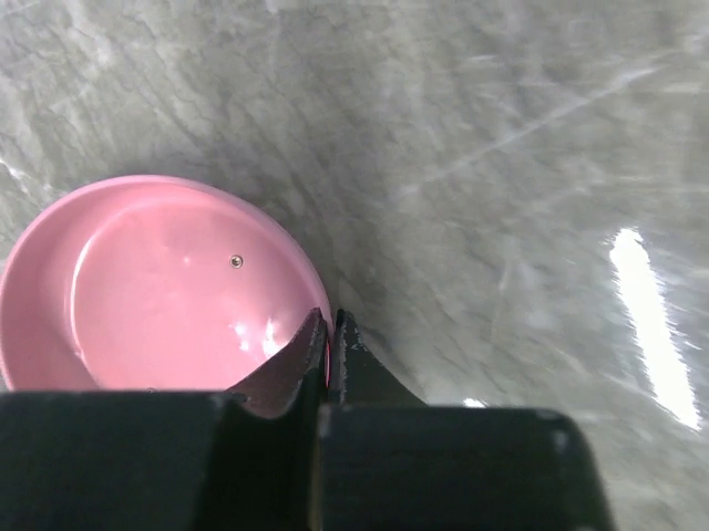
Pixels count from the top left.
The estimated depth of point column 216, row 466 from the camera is 3 centimetres.
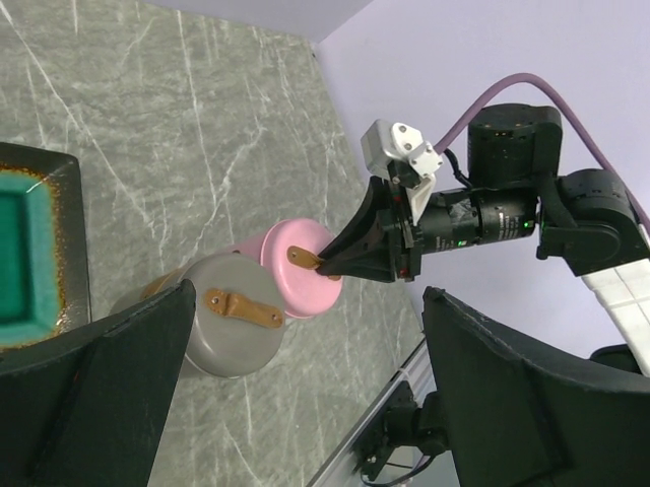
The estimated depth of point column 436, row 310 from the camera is 13 centimetres.
